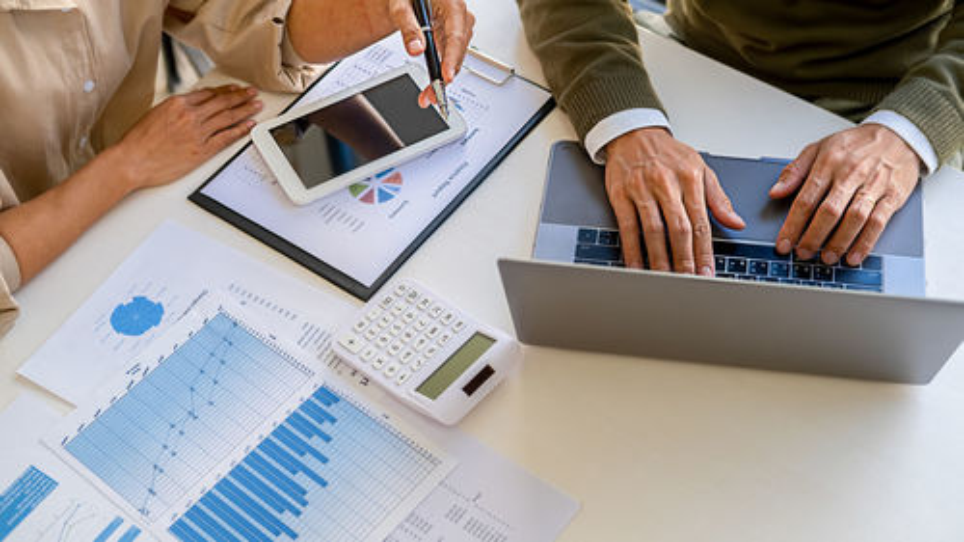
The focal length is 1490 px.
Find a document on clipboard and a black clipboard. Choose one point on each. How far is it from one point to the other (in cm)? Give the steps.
Document on clipboard: at (386, 197), depth: about 144.5 cm
Black clipboard: at (419, 238), depth: about 141.4 cm
Difference in the image plane: about 5.2 cm
Depth difference = 144.5 - 141.4 = 3.1 cm
Distance = sqrt(difference in the image plane^2 + depth difference^2) = sqrt(5.2^2 + 3.1^2) = 6.1 cm
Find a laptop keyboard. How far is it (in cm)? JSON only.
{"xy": [747, 263], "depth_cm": 134.4}
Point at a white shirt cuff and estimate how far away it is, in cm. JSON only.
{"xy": [621, 128], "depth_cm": 142.4}
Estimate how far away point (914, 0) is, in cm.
152.5
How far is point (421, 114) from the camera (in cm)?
148.1
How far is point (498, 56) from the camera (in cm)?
155.2
